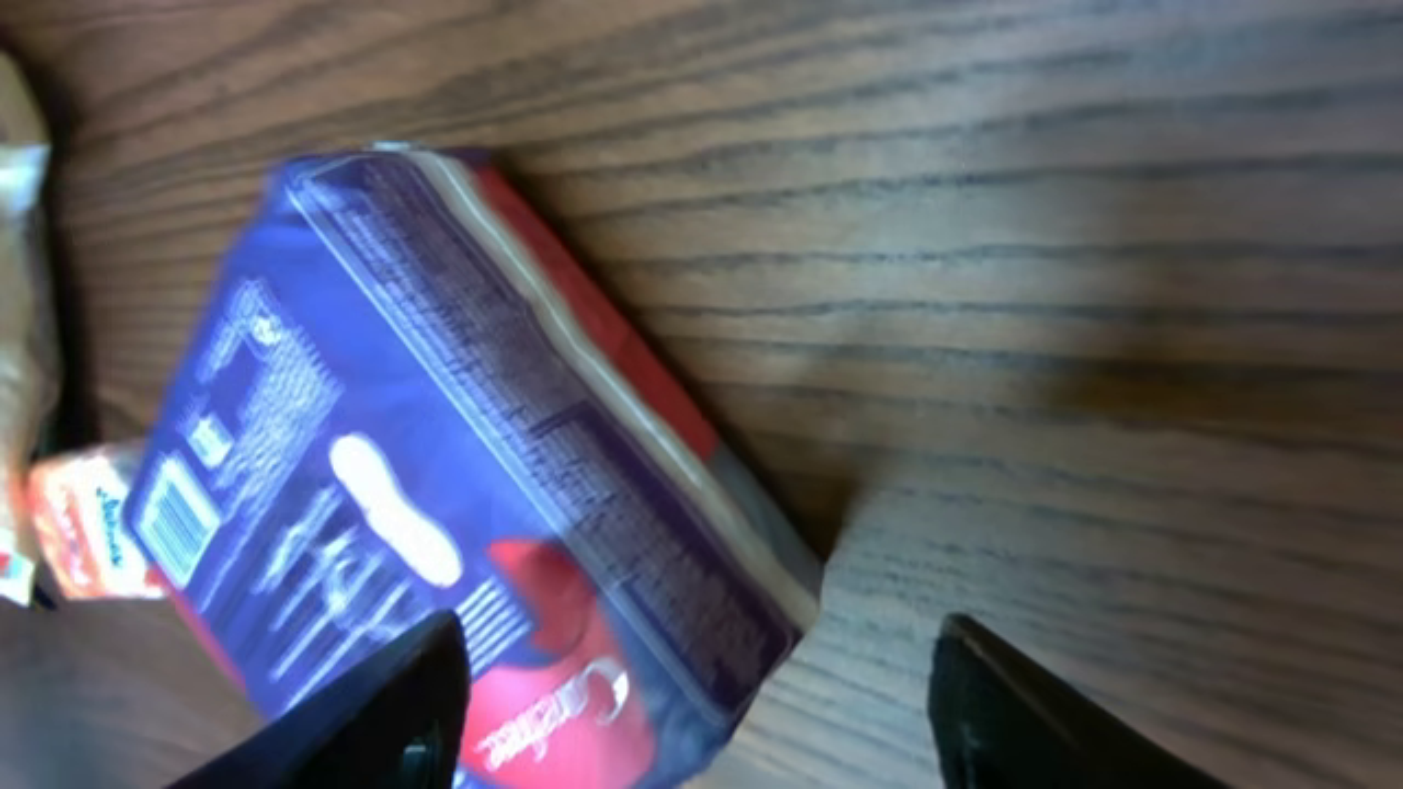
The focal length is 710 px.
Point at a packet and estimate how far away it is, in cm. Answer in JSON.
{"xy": [435, 448], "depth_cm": 11.0}
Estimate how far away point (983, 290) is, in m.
0.120
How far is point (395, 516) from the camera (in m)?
0.115
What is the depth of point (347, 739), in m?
0.064
